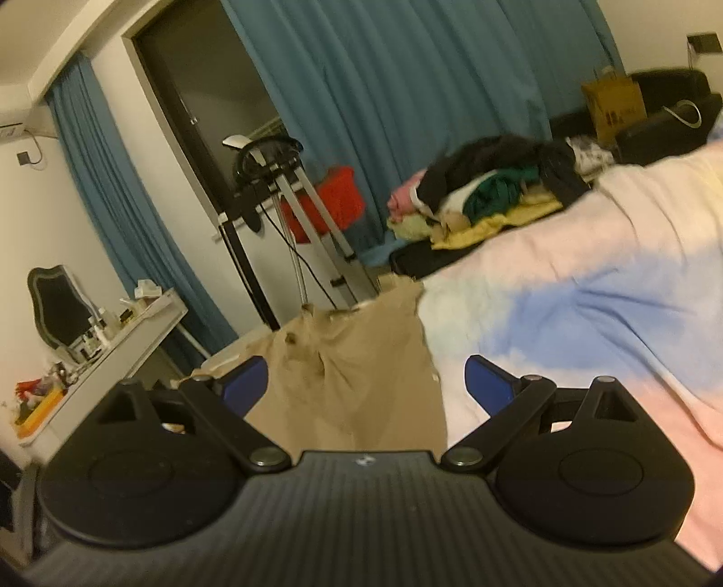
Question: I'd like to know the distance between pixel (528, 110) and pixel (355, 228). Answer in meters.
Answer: 0.95 meters

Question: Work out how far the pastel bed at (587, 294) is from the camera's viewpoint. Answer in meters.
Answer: 0.35 meters

